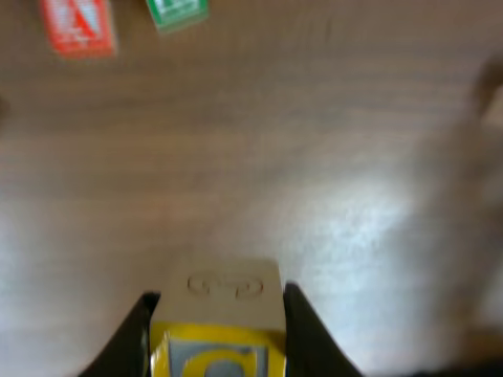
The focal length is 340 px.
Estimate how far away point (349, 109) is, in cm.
25.7
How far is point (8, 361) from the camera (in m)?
0.322
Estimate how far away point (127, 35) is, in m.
0.216
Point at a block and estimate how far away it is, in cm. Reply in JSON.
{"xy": [217, 335], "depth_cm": 7.2}
